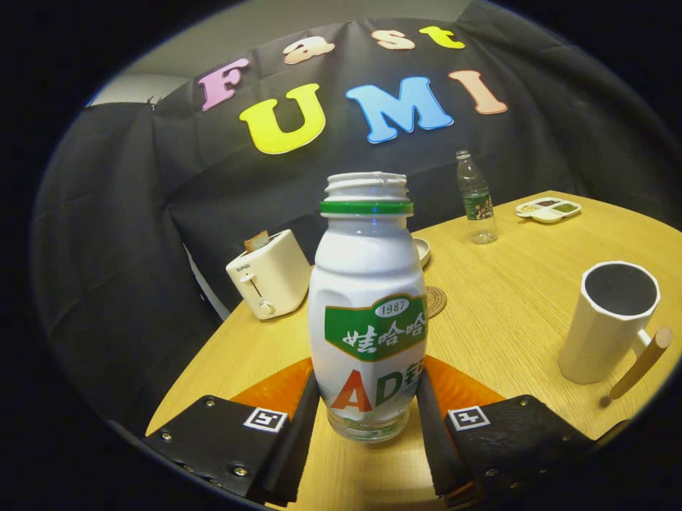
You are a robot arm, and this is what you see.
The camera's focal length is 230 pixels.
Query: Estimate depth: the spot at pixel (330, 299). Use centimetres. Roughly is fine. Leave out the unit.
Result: 9
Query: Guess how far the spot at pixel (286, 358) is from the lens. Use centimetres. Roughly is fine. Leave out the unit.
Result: 33
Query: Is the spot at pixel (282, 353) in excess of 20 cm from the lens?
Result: Yes
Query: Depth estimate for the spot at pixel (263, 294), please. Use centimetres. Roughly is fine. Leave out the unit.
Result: 44
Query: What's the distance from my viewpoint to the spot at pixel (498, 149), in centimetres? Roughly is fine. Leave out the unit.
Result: 63
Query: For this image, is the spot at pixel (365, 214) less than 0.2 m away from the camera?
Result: Yes
